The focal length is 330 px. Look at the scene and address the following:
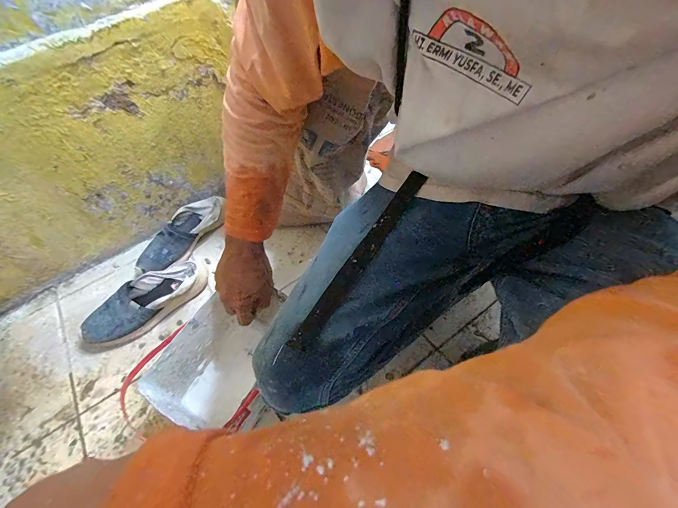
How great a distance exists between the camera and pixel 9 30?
50.2cm

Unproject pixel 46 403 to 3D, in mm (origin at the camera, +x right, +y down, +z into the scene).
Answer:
(-554, 282, 617)

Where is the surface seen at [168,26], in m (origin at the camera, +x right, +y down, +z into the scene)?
(-0.311, -0.416, 0.594)

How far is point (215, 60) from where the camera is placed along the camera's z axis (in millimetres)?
677

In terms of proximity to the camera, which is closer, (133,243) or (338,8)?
(338,8)

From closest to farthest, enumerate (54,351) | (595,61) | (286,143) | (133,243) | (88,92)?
(595,61), (286,143), (88,92), (54,351), (133,243)

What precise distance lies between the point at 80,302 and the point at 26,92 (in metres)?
0.439

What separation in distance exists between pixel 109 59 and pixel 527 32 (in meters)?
0.685

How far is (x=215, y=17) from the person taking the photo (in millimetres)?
632

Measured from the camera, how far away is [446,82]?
0.224 meters

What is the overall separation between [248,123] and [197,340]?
38.3 cm

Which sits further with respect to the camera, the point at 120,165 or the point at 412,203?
the point at 120,165

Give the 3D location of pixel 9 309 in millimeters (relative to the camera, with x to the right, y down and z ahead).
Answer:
(-755, 127, 745)

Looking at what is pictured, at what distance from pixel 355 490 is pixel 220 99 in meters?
0.816

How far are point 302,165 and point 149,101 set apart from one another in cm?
36.3

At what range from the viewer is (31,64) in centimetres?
52.2

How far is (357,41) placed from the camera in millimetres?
233

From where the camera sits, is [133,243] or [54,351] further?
[133,243]

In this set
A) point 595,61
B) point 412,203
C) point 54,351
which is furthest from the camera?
point 54,351

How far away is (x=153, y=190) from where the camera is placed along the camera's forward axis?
2.534 feet

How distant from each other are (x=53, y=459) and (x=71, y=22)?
73.1 cm

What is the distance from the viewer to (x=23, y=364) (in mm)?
668

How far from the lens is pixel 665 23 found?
0.135 m
